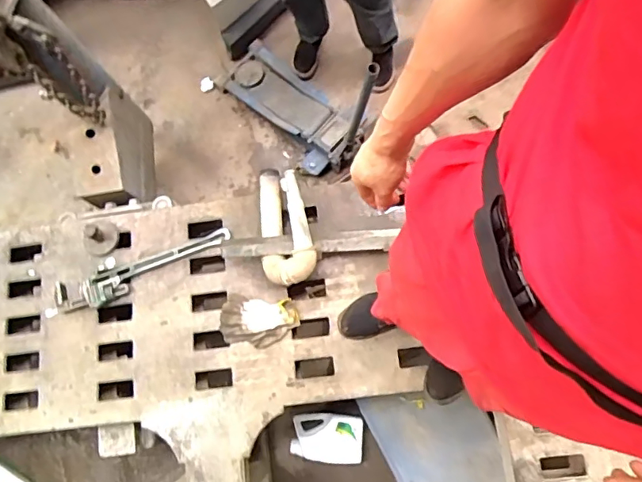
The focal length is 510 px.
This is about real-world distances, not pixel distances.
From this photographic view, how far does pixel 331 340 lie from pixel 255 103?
1.167 m

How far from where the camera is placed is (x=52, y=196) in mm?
2106

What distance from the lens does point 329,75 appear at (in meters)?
2.182

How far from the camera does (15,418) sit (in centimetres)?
146.6

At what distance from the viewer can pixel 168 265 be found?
4.909 ft

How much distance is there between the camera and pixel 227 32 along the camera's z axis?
2078 mm

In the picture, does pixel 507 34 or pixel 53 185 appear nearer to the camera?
pixel 507 34

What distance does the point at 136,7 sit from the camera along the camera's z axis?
7.551 feet

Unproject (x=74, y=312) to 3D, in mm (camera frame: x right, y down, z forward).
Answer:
(-722, 211, 1496)

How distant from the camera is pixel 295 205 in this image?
1.348 metres

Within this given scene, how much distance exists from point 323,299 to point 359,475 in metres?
0.784

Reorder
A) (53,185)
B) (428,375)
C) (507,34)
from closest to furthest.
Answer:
(507,34)
(428,375)
(53,185)

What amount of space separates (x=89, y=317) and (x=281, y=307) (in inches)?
22.81

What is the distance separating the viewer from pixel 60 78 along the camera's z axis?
1428mm

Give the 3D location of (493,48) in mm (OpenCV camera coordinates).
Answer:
(142, -159, 421)

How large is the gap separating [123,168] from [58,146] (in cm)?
63.4

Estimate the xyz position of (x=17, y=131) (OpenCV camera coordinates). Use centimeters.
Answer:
(-131.9, -47.3, 221.1)

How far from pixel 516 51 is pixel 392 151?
0.673 ft

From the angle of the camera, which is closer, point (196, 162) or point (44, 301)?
point (44, 301)

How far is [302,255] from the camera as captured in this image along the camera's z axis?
52.77 inches

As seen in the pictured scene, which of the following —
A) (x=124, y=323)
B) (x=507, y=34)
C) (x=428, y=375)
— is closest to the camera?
(x=507, y=34)

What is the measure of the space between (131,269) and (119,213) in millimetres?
209

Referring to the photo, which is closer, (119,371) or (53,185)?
(119,371)
